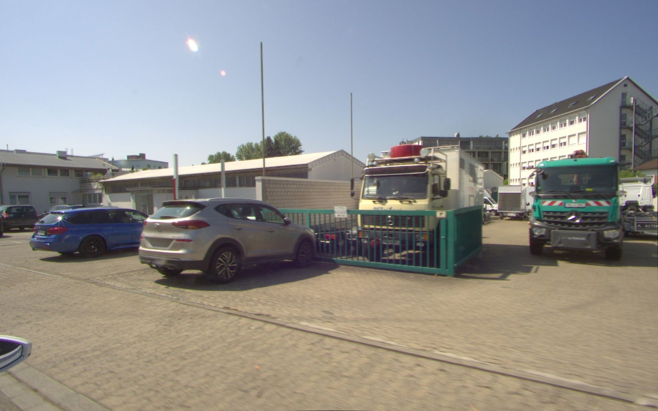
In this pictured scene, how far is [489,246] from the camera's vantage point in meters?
14.8

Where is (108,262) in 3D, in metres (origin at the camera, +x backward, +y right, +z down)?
(-9.01, -5.92, 1.30)

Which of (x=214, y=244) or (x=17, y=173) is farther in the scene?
(x=17, y=173)

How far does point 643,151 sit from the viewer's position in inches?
2112

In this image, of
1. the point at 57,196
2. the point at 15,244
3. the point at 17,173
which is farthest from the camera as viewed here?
the point at 57,196

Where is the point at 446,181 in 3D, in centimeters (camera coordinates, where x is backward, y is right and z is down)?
(-857, 298, -75)

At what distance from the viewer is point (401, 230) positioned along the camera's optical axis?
27.4 feet

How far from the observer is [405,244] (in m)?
8.86

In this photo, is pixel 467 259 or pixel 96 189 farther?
pixel 96 189

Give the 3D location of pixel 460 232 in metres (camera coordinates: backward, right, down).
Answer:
(-8.65, 3.37, 0.50)

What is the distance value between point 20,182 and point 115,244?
33529 mm

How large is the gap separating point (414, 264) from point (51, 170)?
44.7 metres

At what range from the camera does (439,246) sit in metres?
9.09

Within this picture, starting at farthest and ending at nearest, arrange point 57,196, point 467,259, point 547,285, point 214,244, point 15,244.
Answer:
point 57,196, point 15,244, point 467,259, point 547,285, point 214,244

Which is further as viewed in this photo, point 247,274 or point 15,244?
point 15,244

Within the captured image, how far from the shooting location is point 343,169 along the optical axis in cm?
2492

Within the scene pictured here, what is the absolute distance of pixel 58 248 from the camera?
9265 millimetres

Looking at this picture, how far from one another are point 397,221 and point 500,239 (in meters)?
10.9

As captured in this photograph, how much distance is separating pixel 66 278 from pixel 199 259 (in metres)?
3.25

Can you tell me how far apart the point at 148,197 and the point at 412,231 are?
74.3 ft

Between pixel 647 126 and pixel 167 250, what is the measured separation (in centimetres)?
7291

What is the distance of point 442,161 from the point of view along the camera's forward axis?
33.0ft

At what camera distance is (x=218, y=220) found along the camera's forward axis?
21.2ft
